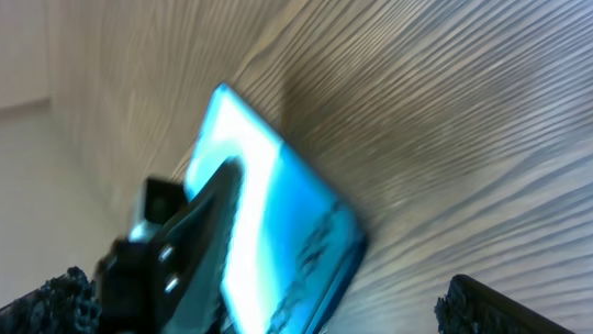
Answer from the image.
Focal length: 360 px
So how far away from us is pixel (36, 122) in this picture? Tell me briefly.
82.6 centimetres from the camera.

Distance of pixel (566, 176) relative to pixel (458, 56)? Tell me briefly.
Around 7.8 centimetres, point to point.

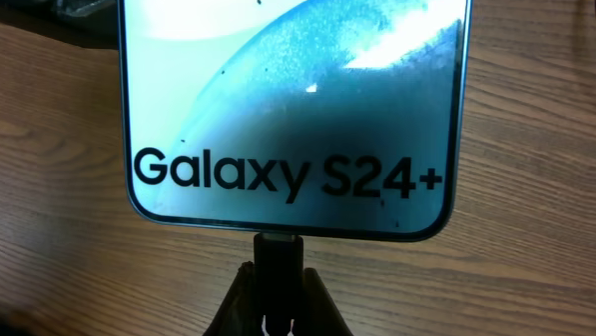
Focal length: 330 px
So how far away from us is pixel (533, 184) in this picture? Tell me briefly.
25.5 centimetres from the camera.

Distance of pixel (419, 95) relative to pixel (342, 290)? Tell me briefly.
Around 24.6 centimetres, point to point.

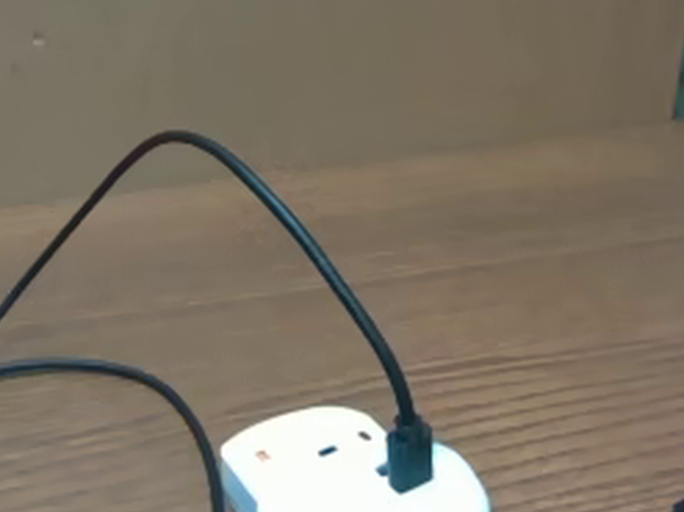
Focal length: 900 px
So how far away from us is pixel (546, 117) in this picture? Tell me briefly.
71.4 centimetres from the camera.

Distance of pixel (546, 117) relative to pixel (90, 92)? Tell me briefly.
Around 34.9 centimetres, point to point.

